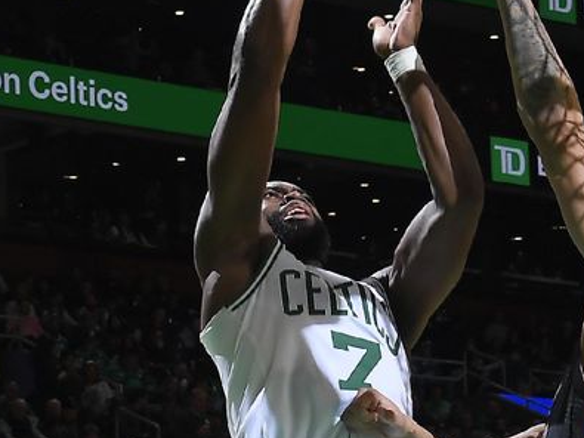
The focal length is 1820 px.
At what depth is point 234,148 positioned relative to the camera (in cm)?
456

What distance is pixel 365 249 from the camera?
96.9 ft

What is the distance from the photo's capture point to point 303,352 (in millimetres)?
4704

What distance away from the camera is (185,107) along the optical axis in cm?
2471

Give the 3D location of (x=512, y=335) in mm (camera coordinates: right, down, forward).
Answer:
(3398, 1794, 27920)

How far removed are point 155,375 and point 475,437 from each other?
3.90 m

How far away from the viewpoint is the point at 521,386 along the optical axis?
1024 inches

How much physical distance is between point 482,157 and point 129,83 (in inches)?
210

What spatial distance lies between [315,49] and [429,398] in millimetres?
7989

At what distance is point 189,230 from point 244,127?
76.1 feet

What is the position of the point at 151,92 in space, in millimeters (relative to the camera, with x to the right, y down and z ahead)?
(-1872, -1689, 24452)

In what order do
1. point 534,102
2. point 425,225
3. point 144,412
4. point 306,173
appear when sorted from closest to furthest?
point 534,102, point 425,225, point 144,412, point 306,173

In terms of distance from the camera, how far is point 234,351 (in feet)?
15.6

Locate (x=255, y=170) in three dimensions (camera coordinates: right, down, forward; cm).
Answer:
(-9, -12, 458)

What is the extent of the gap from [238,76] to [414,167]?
21531 millimetres

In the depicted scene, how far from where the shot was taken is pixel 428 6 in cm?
2650

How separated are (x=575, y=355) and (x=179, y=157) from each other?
23.4 metres

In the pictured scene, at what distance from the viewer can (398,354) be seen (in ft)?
16.2

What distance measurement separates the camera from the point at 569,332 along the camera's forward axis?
28.6 meters

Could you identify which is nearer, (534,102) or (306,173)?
(534,102)

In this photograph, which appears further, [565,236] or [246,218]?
[565,236]

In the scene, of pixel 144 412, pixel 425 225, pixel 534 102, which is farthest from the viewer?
pixel 144 412

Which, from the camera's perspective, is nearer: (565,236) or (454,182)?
(454,182)
